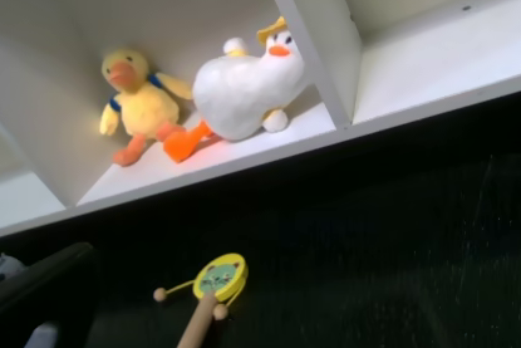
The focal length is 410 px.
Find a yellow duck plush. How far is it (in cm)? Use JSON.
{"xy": [143, 106], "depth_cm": 46.8}
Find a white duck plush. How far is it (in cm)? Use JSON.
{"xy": [246, 86], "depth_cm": 34.7}
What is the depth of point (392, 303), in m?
0.275
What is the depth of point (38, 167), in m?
0.416
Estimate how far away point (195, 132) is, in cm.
40.5
